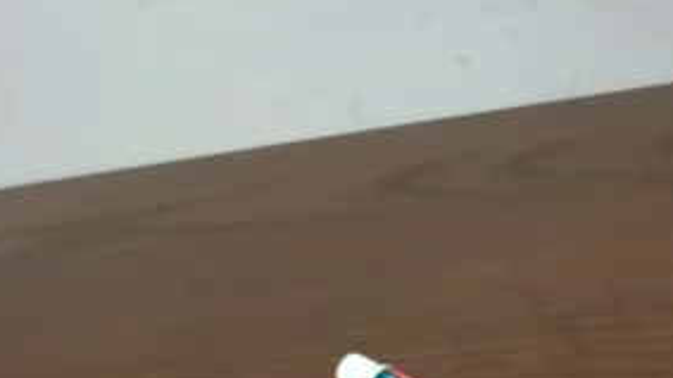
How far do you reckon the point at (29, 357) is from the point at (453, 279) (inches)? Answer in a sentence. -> The vector from the point at (29, 357) to the point at (453, 279) has a length of 9 in.
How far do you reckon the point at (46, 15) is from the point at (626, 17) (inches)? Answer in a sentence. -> The vector from the point at (46, 15) to the point at (626, 17) has a length of 17 in.
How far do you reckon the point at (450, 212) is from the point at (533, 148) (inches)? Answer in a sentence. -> The vector from the point at (450, 212) to the point at (533, 148) has a length of 4 in.
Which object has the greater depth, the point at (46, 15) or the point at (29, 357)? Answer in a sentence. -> Depth comparison of the point at (46, 15) and the point at (29, 357): the farther is the point at (46, 15).
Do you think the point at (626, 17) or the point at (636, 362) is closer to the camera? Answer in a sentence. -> Of the point at (626, 17) and the point at (636, 362), the shallower in depth is the point at (636, 362).
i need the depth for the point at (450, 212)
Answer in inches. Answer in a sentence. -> The distance between the lens and the point at (450, 212) is 19 in.
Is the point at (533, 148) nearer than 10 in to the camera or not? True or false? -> False.
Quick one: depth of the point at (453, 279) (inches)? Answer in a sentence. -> From the viewpoint of this photo, the point at (453, 279) is 17 in away.
